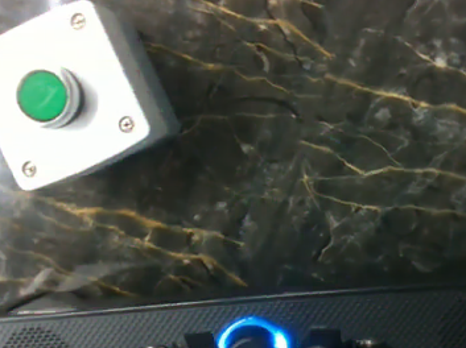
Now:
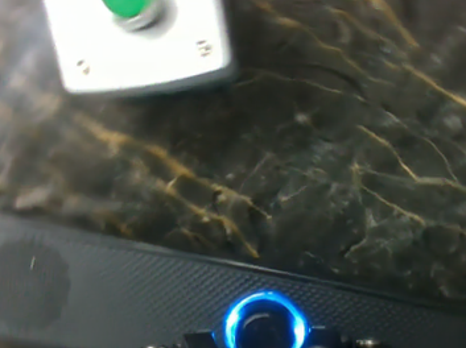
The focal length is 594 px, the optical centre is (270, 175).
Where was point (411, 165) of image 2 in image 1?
[355, 163]
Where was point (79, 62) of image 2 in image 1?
[26, 163]
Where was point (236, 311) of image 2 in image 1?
[222, 342]
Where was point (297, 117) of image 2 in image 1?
[242, 149]
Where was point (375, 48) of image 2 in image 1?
[296, 68]
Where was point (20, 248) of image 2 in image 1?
[25, 335]
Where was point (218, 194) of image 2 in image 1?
[191, 236]
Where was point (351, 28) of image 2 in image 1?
[270, 56]
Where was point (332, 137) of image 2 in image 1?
[278, 158]
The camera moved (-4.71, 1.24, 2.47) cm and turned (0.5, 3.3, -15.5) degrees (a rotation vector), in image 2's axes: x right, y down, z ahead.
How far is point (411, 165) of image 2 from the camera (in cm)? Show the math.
In image 1: (355, 163)
Lens distortion: small
Without the rotation = (355, 163) rotated by (-0.5, -3.3, 15.5) degrees = (320, 187)
Shift in x = 320 − 411 = -91 px
Pixels from centre = 320 − 270 = 50 px
Depth = (focal length × move right − pixels from centre × move ahead) / shift = (594 × (-4.71) − 50 × 2.47) / (-91) = (-2797.74 − 123.5) / (-91) = -2921.24 / (-91) = 32.1 cm
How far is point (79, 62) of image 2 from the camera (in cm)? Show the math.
In image 1: (26, 163)
Lens distortion: small
Without the rotation = (26, 163) rotated by (-0.5, -3.3, 15.5) degrees = (-3, 97)
Shift in x = -3 − 79 = -82 px
Pixels from centre = -3 − 270 = -273 px
Depth = (focal length × move right − pixels from centre × move ahead) / shift = (594 × (-4.71) − (-273) × 2.47) / (-82) = (-2797.74 − (-674.31)) / (-82) = -2123.43 / (-82) = 25.9 cm
